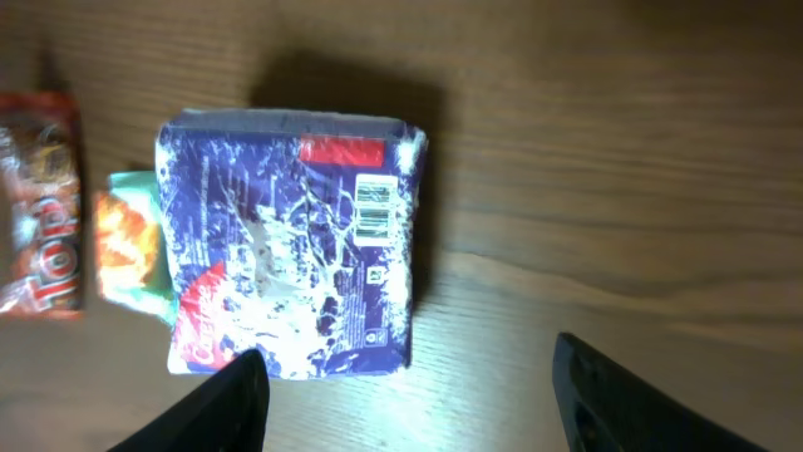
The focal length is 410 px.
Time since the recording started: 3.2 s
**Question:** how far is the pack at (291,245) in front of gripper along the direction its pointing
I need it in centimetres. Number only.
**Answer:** 9

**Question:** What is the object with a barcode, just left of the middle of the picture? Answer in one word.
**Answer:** Package

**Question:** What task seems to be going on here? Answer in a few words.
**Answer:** Picking up a package

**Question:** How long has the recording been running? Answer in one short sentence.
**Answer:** The recording has been running for 3.2 s.

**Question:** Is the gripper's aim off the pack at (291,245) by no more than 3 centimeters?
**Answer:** No.

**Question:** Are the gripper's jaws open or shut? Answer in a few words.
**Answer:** They are open

